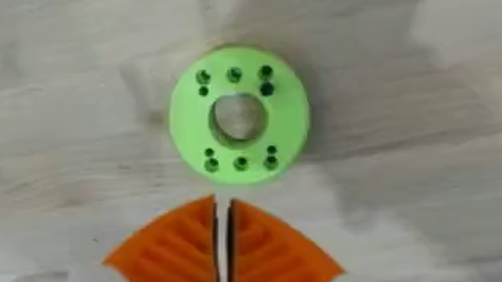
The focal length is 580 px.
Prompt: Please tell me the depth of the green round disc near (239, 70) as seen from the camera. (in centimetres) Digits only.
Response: 35.9

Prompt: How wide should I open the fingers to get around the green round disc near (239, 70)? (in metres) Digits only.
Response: 0.086

